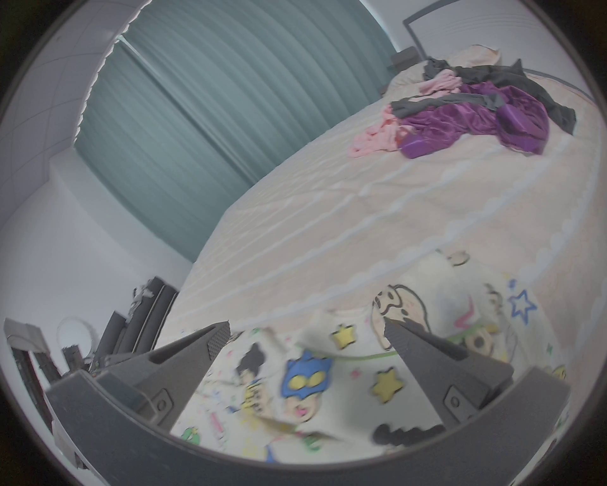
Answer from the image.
> Which has the larger depth value, the point at x=241, y=163 or the point at x=341, y=291?
point at x=241, y=163
> Need depth of the point at x=273, y=147 from the camera. (Unit: m) Leave out the unit.
1.305
> Which object, the point at x=299, y=325 or the point at x=260, y=220, has more distance to the camera?
point at x=260, y=220
> Which is nearer to the camera, would you say: the point at x=271, y=115 or the point at x=168, y=170?
point at x=271, y=115
> How far would I have to move to get from the point at x=241, y=163 to the point at x=341, y=291 in a straight line? (Unit: m) Leave out the unit.
1.545
